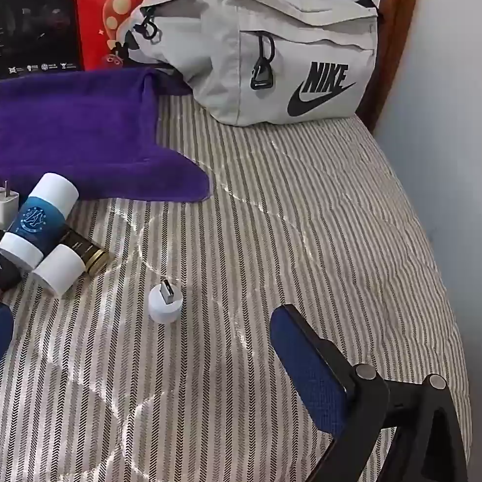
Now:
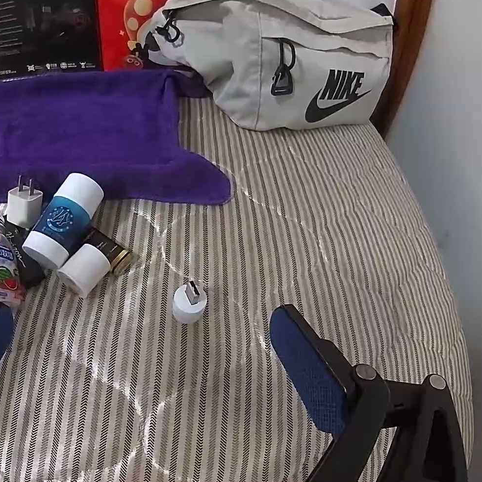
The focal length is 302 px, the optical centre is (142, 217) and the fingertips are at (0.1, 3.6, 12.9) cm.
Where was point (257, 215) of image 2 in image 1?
[238, 212]
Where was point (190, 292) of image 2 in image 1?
[165, 291]
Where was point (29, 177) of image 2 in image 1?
[5, 179]
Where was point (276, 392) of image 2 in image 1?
[259, 394]
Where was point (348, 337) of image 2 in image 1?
[335, 335]
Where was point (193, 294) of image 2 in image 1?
[168, 294]
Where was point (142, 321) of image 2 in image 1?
[119, 322]
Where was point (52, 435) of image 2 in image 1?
[29, 438]
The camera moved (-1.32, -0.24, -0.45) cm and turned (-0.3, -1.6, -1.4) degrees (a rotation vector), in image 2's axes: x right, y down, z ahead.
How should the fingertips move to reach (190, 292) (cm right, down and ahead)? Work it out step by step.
Match in image 1: (165, 291)
Lens distortion: too large to triangulate
Depth by eye ≈ 19.4 cm
Right of the camera ≈ 3.2 cm
Down from the camera ≈ 5.0 cm
From the fingertips = (right, down, depth) − fingertips = (3.2, 5.0, 19.4) − (0.1, 3.6, 12.9) = (3.1, 1.4, 6.5) cm
If I closed now, would that point be between the fingertips? no
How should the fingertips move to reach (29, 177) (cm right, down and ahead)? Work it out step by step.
Match in image 1: (5, 179)
Lens distortion: too large to triangulate
Depth by eye ≈ 26.5 cm
Right of the camera ≈ -10.5 cm
Down from the camera ≈ -3.7 cm
From the fingertips = (right, down, depth) − fingertips = (-10.5, -3.7, 26.5) − (0.1, 3.6, 12.9) = (-10.6, -7.3, 13.6) cm
If I closed now, would that point be between the fingertips? no
